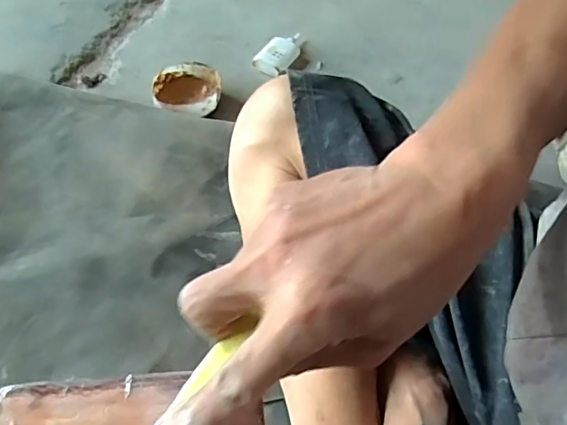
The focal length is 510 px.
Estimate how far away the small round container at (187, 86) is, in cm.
75.0
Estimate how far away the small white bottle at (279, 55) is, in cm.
83.8
